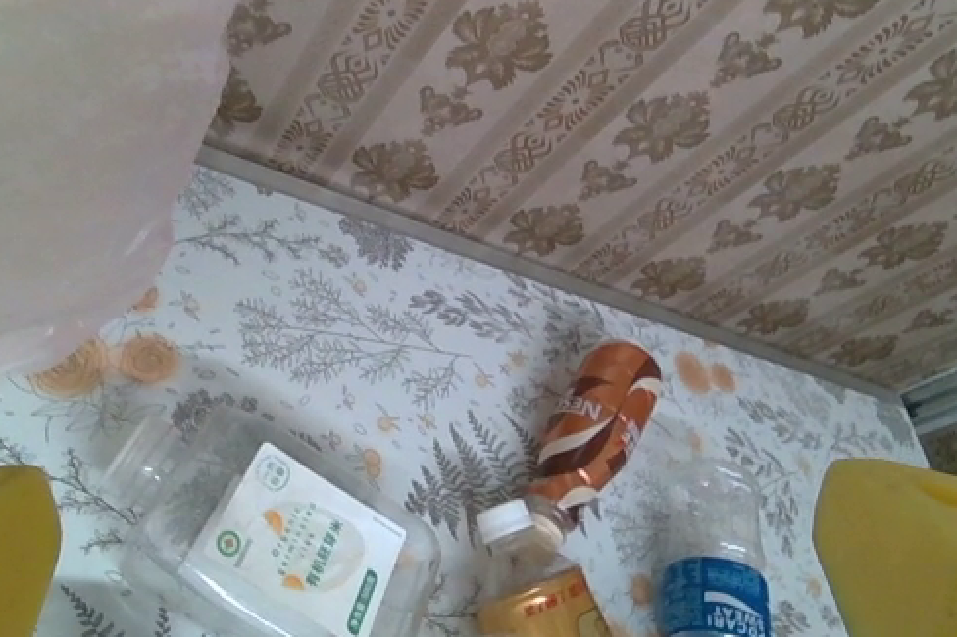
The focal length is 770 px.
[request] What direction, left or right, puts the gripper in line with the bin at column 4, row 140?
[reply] Left
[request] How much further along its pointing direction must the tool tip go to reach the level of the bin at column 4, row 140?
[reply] ~5.9 centimeters
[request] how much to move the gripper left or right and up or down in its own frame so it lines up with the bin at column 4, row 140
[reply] Left 7.6 centimeters and up 2.5 centimeters
